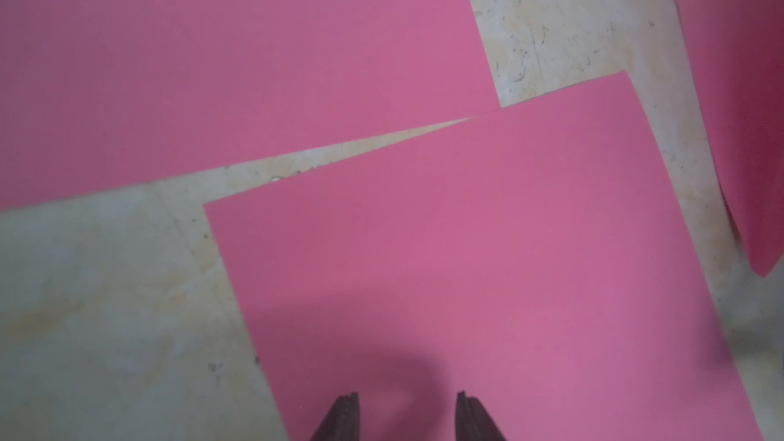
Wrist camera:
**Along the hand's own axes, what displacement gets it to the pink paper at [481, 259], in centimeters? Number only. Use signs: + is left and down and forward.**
[-3.2, -3.0, 3.2]

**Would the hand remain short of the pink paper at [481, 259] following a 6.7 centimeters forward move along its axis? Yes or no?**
No

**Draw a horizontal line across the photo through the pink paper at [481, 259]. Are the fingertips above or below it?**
Below

